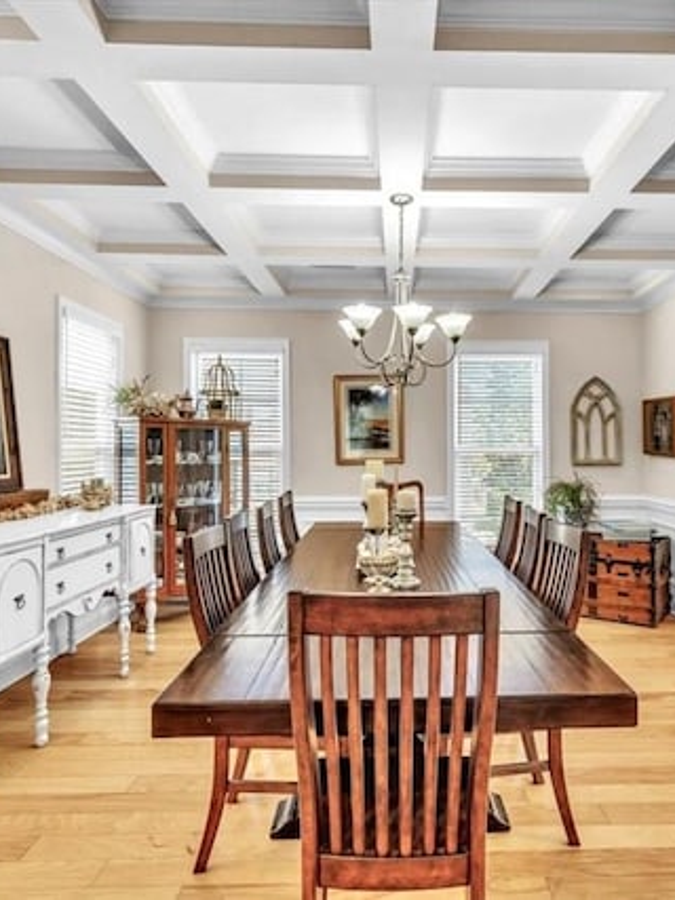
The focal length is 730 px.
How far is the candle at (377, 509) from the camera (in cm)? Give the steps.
Endpoints: (377, 486), (377, 531)
True span: about 15.6 cm
Apparent span = 531 - 486 = 45 px
Distance = focal length * true span / apparent span = 730 * 15.6 / 45 = 253.1 cm
